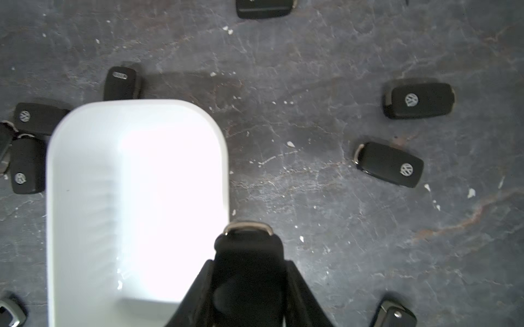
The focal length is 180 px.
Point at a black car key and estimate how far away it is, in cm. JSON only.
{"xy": [381, 160], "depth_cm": 19.9}
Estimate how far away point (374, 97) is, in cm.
21.3
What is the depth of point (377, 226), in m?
0.213
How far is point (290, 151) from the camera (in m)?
0.218
